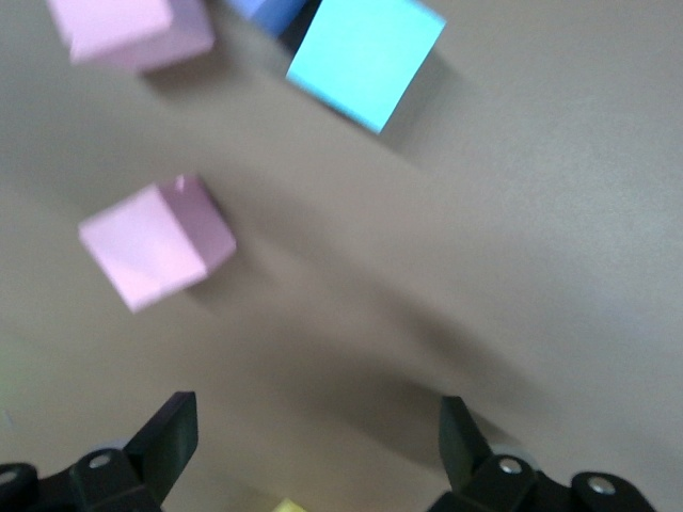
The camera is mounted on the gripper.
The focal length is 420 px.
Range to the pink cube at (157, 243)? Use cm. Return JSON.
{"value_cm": 25.1}
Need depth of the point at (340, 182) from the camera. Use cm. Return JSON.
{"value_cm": 29.2}
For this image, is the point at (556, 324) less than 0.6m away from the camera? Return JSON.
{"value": true}
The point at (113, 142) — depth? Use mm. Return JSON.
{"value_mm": 295}
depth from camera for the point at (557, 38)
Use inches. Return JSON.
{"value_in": 10.0}
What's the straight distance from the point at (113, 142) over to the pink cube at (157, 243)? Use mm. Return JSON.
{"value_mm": 101}
